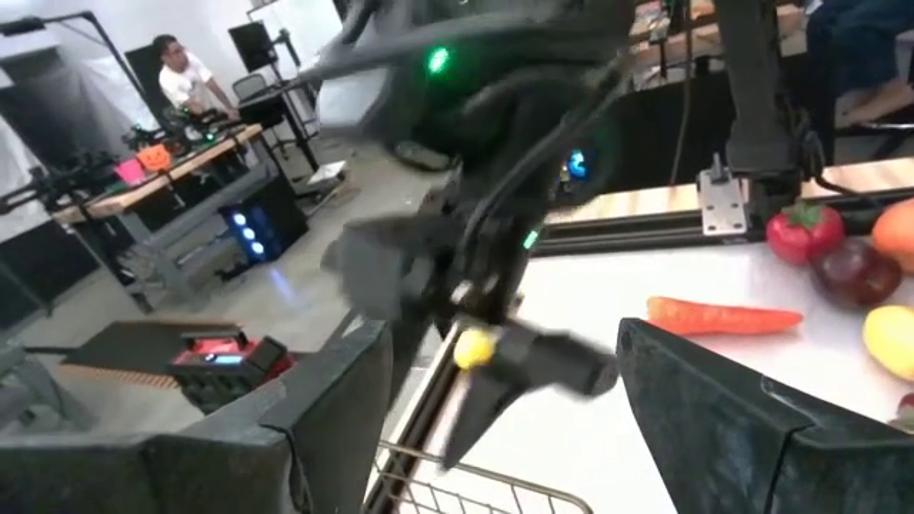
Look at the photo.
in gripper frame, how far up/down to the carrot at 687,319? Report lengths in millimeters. 168 millimeters down
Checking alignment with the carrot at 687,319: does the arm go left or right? right
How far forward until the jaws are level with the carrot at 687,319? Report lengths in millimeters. approximately 342 millimeters
